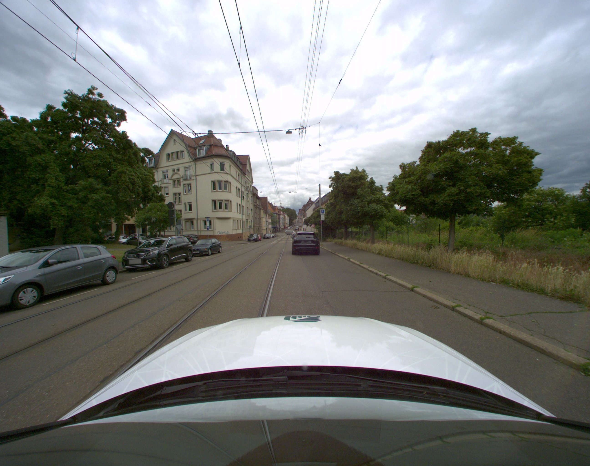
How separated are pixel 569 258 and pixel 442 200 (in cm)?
322

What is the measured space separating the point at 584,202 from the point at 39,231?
37716 mm

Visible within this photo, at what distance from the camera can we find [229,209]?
38.8 m

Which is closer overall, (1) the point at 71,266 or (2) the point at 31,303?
(2) the point at 31,303

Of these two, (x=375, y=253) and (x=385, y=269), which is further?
(x=375, y=253)

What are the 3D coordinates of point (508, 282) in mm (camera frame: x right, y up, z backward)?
(5341, -1276, -5622)

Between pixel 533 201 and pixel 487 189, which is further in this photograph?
pixel 533 201

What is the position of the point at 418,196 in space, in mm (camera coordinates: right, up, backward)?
(4452, 1309, -8256)

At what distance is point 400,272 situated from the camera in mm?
7986

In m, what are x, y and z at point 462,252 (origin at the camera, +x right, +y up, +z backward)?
(5.50, -0.70, -7.45)

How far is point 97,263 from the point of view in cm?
729

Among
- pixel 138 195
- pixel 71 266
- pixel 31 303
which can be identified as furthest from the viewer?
pixel 138 195

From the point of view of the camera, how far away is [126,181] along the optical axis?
11.3 meters

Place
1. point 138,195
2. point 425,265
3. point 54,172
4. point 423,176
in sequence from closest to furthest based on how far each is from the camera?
1. point 423,176
2. point 425,265
3. point 54,172
4. point 138,195

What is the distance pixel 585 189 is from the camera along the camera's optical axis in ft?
33.9

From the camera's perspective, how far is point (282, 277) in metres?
7.63

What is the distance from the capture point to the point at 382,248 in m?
13.7

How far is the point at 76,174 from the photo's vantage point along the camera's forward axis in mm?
11276

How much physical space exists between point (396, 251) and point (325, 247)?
34.0 feet

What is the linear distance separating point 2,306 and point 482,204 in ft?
45.6

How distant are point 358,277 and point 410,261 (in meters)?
3.83

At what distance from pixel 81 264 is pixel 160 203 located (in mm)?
18205

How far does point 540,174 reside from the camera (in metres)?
7.08
